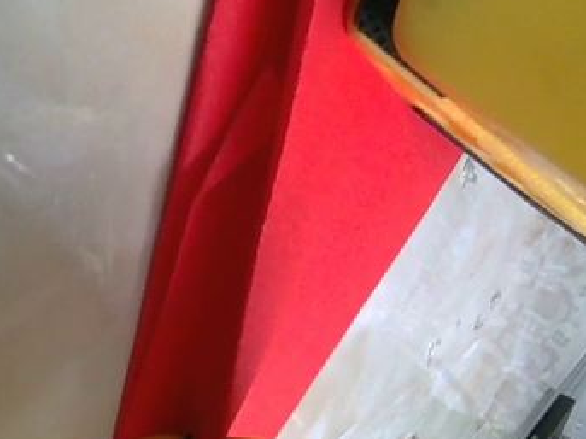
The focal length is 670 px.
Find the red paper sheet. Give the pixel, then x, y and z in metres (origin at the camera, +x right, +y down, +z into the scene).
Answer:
[323, 168], at (0.004, -0.007, 0.097)

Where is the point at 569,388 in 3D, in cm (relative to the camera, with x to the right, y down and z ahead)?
(21.2, 13.1, 55.2)

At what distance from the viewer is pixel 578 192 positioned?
2.62 inches

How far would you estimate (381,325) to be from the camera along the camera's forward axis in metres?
0.146

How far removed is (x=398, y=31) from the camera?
0.067 meters

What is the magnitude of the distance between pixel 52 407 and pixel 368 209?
6.2 cm

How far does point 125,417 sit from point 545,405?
1.438 ft

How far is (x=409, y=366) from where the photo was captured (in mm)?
175

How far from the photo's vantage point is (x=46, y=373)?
0.223 ft

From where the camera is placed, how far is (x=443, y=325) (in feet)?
0.609

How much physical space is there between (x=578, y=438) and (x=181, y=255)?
2.537 feet

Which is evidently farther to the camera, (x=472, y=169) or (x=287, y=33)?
(x=472, y=169)

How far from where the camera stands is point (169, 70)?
0.067 metres

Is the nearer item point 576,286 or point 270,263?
point 270,263

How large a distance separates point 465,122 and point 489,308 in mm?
147

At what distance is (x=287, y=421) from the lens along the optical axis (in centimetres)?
12.5

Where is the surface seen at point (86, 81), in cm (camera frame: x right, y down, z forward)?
(-1.9, -1.2, 5.9)

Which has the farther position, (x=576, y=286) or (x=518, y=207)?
(x=576, y=286)
